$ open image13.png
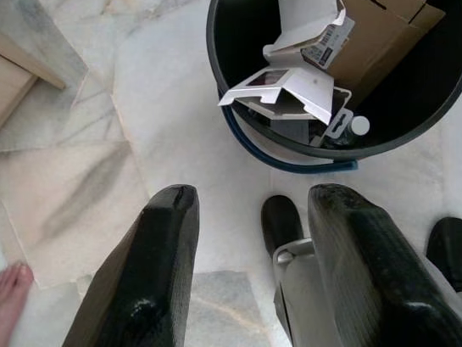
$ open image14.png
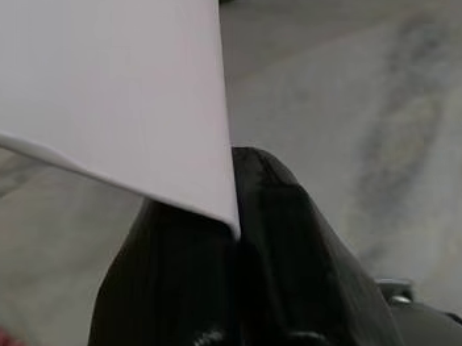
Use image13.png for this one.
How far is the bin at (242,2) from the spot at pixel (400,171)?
about 418 millimeters
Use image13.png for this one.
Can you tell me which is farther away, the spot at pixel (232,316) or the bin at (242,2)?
the spot at pixel (232,316)
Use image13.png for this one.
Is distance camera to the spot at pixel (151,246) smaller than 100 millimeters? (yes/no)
yes
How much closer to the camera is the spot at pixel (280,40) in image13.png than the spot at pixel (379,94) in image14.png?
186 millimeters
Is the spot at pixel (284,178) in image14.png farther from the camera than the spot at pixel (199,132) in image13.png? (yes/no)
no
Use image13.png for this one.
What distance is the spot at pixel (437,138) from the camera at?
about 640 millimeters
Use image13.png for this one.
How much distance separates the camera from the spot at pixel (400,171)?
about 639 millimeters
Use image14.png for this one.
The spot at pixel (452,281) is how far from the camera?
about 668 millimeters
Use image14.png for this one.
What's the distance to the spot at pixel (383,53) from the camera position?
about 712 millimeters
